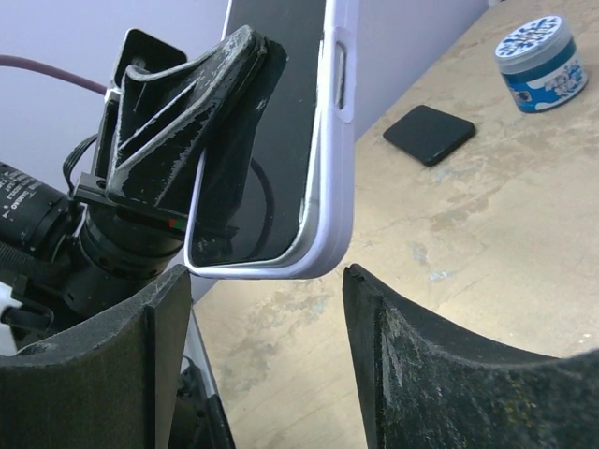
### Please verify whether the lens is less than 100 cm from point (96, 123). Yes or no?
yes

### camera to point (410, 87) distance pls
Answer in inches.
26.5

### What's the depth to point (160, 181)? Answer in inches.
6.3

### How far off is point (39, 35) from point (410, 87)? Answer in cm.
53.9

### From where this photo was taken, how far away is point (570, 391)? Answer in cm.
4.3

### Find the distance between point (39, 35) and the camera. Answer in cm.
49.4

